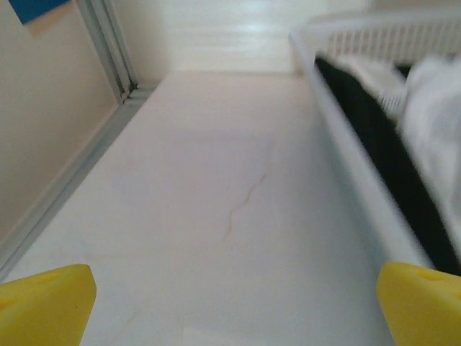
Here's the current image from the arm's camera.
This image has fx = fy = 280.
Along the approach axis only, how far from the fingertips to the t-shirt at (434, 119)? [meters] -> 0.120
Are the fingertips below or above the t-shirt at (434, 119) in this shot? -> below
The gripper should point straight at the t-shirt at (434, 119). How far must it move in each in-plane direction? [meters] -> 0.137 to the right, 0.022 up
